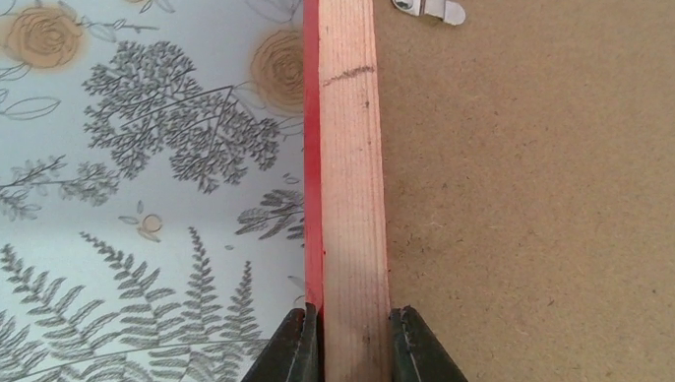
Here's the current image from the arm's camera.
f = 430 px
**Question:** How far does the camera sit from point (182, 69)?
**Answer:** 186 millimetres

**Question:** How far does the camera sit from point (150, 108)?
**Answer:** 183 millimetres

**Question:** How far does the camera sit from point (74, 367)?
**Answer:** 173 millimetres

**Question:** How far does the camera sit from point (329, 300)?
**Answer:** 84 millimetres

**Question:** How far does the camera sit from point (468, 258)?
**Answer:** 164 millimetres

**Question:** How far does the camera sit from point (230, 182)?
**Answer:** 186 millimetres

